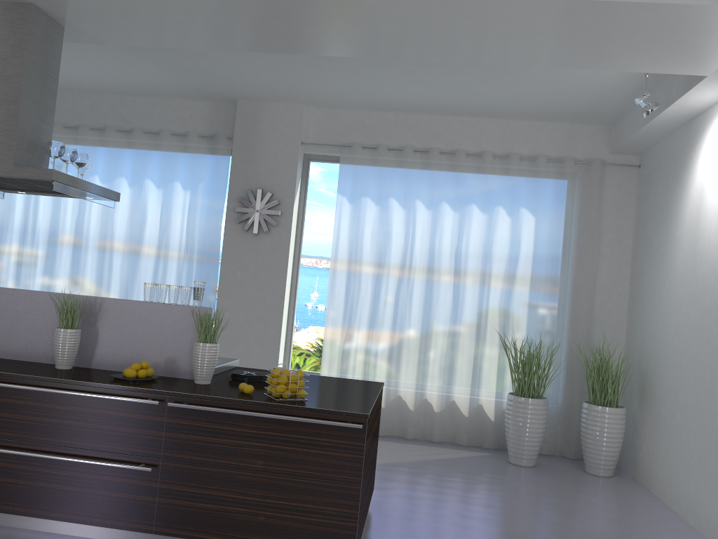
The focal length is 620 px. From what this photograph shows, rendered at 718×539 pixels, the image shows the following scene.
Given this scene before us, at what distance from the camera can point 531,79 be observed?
216 inches

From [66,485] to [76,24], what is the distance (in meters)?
3.14

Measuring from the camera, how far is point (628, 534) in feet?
14.1

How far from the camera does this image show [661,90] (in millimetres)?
5194

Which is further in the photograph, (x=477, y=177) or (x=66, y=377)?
(x=477, y=177)

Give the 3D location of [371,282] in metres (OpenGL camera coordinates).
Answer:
(0.13, -0.14, -6.67)

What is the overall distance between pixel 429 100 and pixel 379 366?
2.82 metres

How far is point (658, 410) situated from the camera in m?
5.44

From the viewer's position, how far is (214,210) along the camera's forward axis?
6.90m

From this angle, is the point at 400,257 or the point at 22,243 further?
the point at 22,243

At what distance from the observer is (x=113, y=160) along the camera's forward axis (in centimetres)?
707

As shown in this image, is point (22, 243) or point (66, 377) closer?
point (66, 377)

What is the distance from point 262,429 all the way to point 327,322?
3.49 metres

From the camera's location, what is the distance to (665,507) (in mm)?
5008

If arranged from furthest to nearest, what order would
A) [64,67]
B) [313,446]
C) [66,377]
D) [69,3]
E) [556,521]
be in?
1. [64,67]
2. [556,521]
3. [69,3]
4. [66,377]
5. [313,446]

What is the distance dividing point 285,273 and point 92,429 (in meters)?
3.50

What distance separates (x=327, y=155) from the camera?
7004mm

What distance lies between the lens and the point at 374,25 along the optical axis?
13.1 ft

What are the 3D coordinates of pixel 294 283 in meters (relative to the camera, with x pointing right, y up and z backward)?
(-0.72, -0.16, -6.97)

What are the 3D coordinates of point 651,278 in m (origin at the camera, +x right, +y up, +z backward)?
(2.76, -0.09, -5.87)

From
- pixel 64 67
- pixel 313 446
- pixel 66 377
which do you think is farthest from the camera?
pixel 64 67

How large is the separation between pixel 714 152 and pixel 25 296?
5042 millimetres

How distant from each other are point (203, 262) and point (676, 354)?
4745 millimetres
